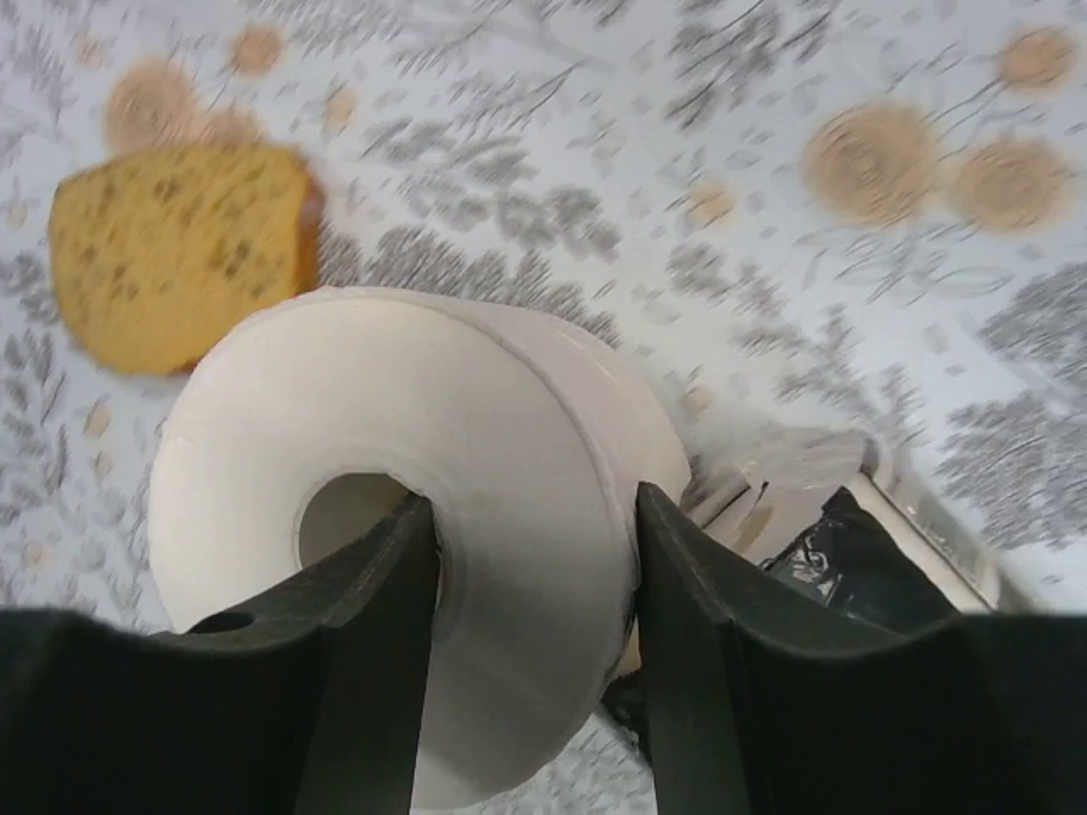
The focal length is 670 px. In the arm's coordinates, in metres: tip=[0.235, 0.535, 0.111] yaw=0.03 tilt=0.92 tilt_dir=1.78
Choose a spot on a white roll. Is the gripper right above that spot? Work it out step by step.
White roll: at (493, 408)
Going straight down, the gripper lands at: (538, 500)
Gap right in the image ≈ -0.003 m
Gap up in the image ≈ 0.020 m
Image right, in the arm's axes = (cos(yaw), sin(yaw)) = (cos(0.03), sin(0.03)) = (1.000, 0.030)
Image up, in the arm's axes = (-sin(yaw), cos(yaw)) = (-0.030, 1.000)
Move = gap right * image right + gap up * image up = -0.003 * (1.000, 0.030) + 0.020 * (-0.030, 1.000) = (-0.004, 0.020) m
Goal = tip + move = (0.235, 0.535) + (-0.004, 0.020) = (0.231, 0.555) m
Distance to move = sqrt((-0.004)^2 + 0.020^2) = 0.02040 m
Lined up (within 0.02 m)? 0.02040 >= 0.02, so no
